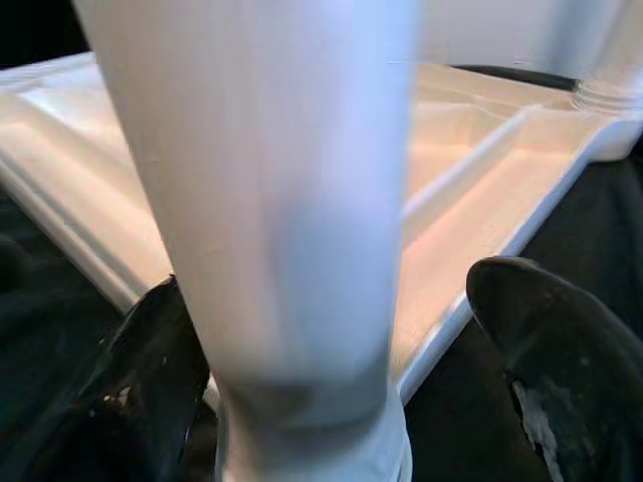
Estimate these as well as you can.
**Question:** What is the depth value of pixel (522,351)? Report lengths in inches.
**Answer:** approximately 3.0 inches

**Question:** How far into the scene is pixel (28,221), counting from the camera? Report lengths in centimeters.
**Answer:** approximately 20.2 centimeters

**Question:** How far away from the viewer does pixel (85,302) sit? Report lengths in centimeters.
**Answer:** approximately 16.3 centimeters

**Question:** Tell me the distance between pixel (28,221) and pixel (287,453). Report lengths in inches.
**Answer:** approximately 7.6 inches

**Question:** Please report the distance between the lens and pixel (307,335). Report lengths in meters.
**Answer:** approximately 0.060 meters

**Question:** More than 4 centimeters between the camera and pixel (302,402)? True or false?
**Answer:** true

